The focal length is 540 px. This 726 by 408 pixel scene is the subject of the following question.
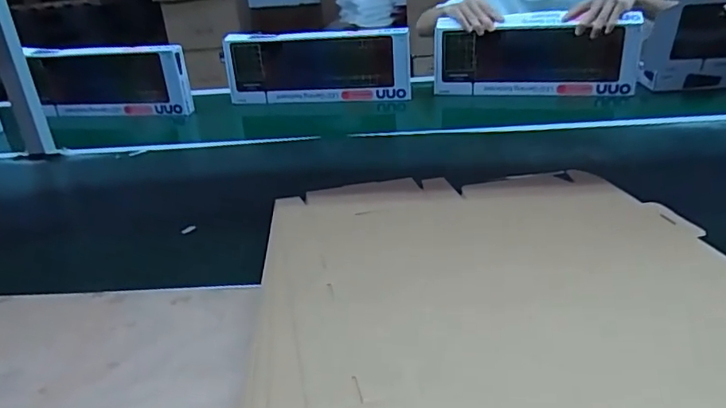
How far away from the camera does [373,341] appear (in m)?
0.489

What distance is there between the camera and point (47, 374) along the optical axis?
1.821 ft

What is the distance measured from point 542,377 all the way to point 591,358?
0.050m

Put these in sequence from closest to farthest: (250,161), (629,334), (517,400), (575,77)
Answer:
(517,400) < (629,334) < (250,161) < (575,77)

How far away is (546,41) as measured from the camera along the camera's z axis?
129.4 centimetres

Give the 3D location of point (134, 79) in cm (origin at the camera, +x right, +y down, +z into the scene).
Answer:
(-68.2, -37.1, 162.2)

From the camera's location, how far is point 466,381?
0.441 meters

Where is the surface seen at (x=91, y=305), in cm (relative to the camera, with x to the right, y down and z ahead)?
(-32.6, 12.2, 65.5)

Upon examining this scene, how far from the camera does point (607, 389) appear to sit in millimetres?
427

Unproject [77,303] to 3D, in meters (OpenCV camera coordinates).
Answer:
(-0.348, 0.121, 0.663)

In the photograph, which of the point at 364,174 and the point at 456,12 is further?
the point at 456,12

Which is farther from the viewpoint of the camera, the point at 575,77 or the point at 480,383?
the point at 575,77

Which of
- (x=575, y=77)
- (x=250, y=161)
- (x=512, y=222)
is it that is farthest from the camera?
(x=575, y=77)

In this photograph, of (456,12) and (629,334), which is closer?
(629,334)

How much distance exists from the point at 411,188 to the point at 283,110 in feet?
2.610

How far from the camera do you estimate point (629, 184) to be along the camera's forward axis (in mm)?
939

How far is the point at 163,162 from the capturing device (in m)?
1.157

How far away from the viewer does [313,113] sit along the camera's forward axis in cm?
146.7

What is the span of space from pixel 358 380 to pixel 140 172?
0.877 m

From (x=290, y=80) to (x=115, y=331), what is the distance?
3.081ft

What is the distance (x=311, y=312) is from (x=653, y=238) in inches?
15.38

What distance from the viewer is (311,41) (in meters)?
1.368

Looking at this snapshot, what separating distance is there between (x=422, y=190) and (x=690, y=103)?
3.043ft
